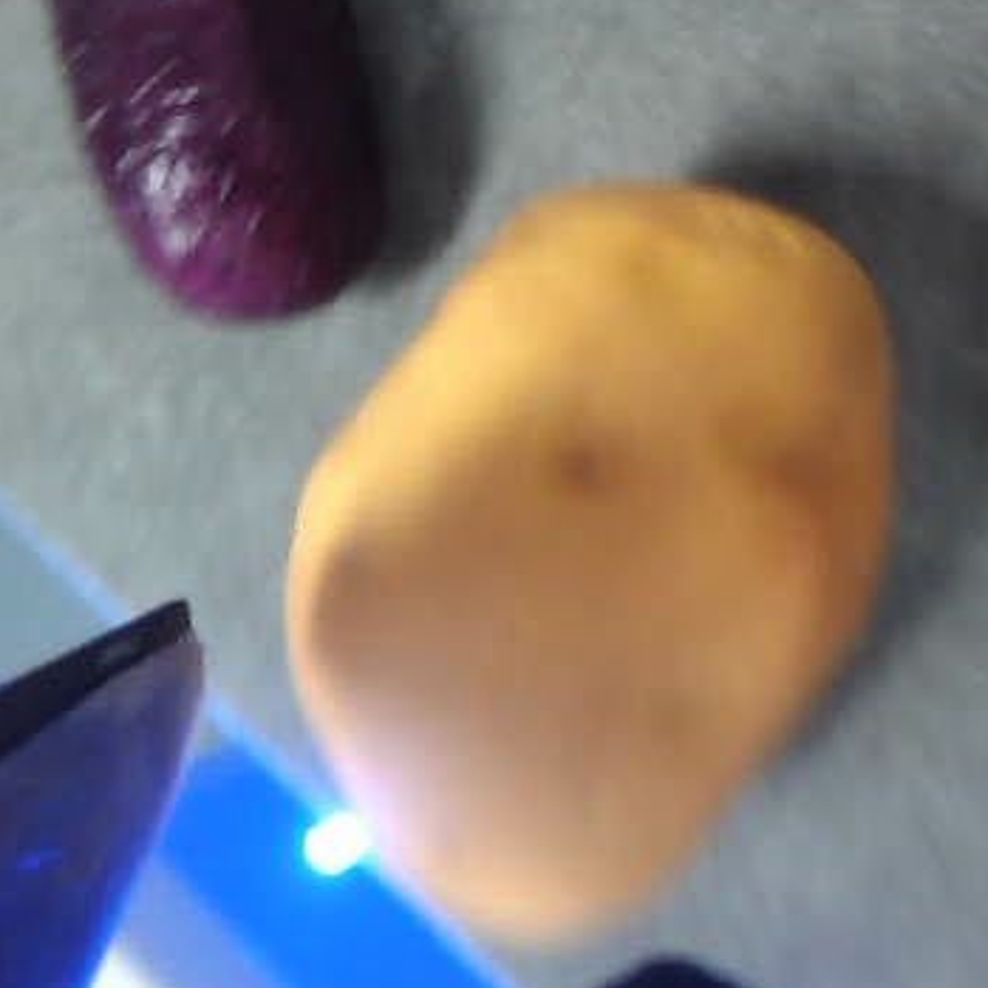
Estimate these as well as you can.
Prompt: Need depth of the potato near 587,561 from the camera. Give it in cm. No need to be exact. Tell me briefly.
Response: Roughly 13 cm from the viewpoint.

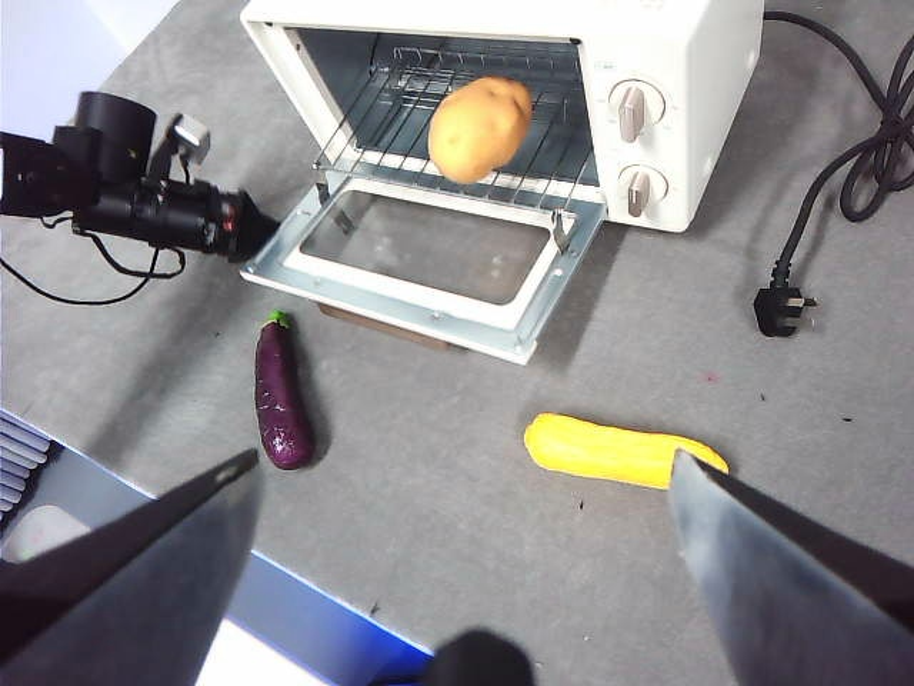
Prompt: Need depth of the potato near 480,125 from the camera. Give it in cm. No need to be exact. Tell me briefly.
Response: Roughly 46 cm from the viewpoint.

